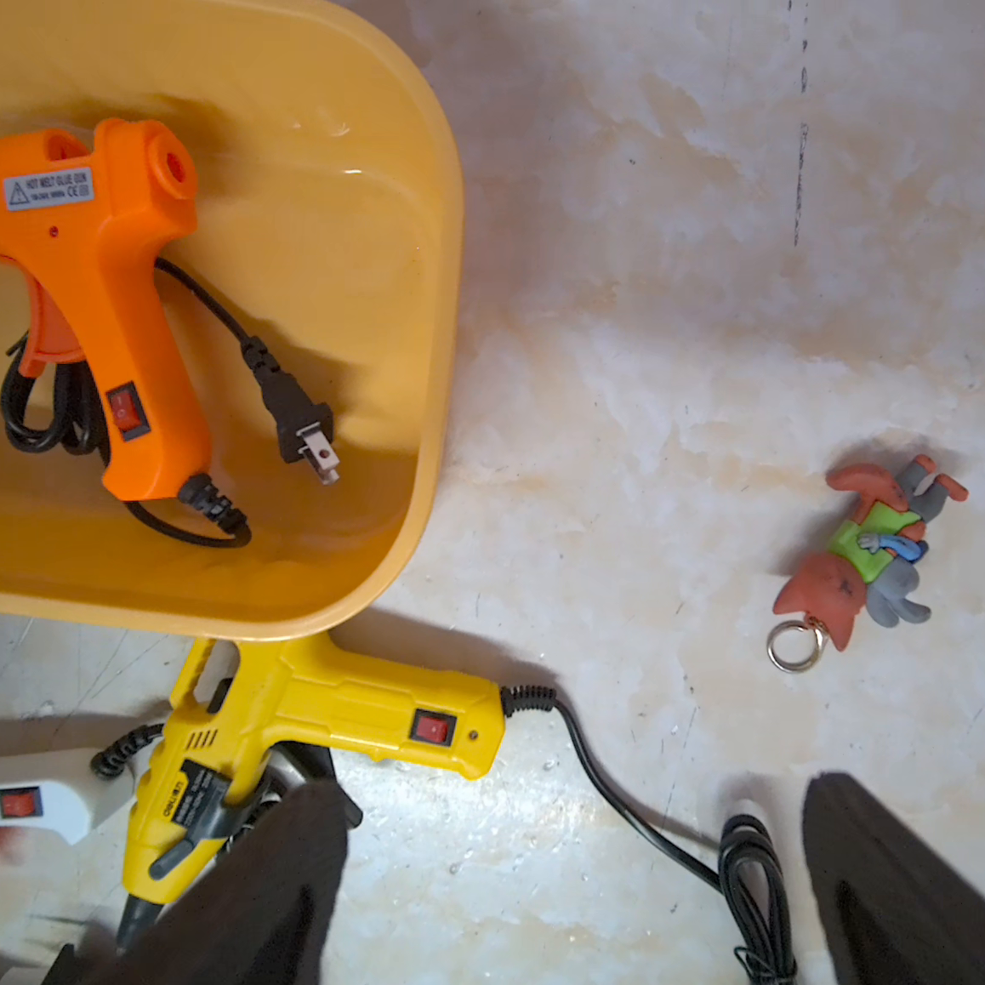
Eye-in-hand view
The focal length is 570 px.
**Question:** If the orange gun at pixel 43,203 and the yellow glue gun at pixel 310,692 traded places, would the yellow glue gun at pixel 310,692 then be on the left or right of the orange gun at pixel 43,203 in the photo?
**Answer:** Left

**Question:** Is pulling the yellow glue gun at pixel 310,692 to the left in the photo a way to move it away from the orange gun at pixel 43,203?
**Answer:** No

